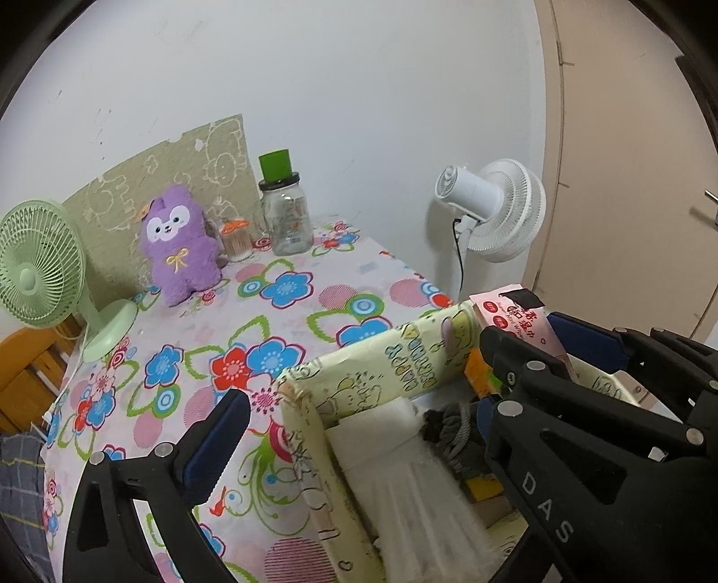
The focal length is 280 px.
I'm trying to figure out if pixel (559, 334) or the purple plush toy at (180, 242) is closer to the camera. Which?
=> Looks like pixel (559, 334).
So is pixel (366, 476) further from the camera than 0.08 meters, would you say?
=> Yes.
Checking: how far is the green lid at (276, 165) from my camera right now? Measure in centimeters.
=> Its depth is about 38.5 centimeters.
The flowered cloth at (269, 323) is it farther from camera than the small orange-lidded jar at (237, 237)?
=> No.
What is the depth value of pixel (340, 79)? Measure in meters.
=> Roughly 0.433 meters from the viewpoint.
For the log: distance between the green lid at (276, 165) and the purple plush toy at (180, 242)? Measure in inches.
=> Around 8.1 inches, point to point.
